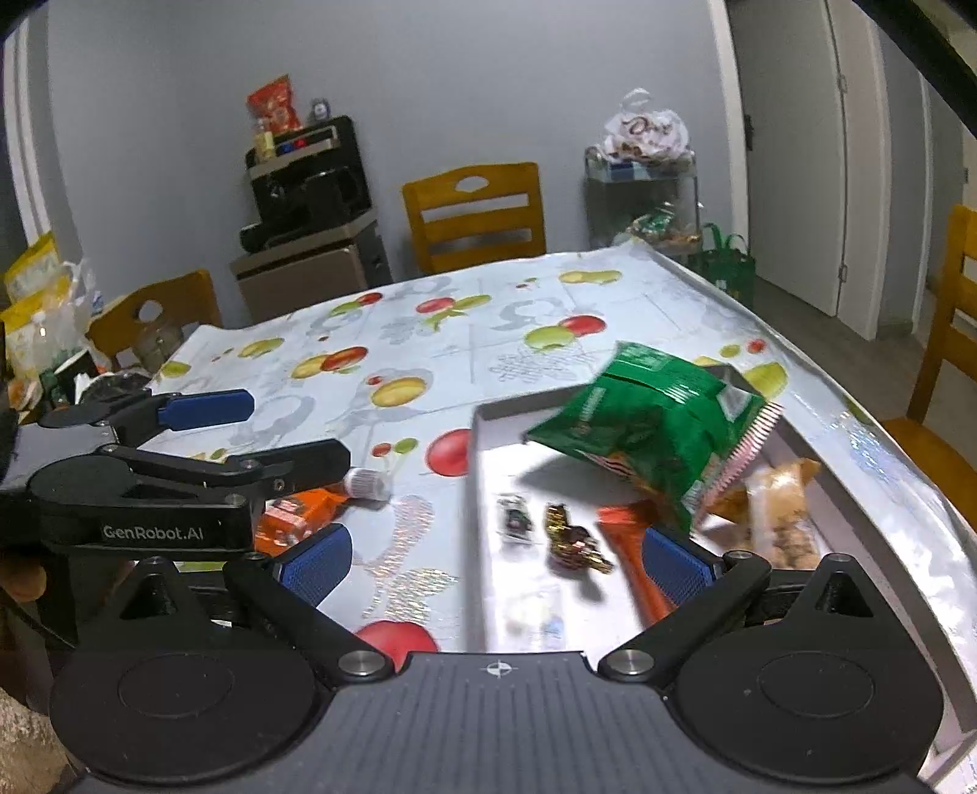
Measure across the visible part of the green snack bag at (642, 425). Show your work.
Real size ≈ 7.5 cm
Endpoints: (615, 472), (681, 359)
Apparent size = √((681 − 615)² + (472 − 359)²) = 131 px
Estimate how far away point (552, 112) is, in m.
1.260
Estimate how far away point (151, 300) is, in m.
0.755
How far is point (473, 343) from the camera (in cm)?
49.2
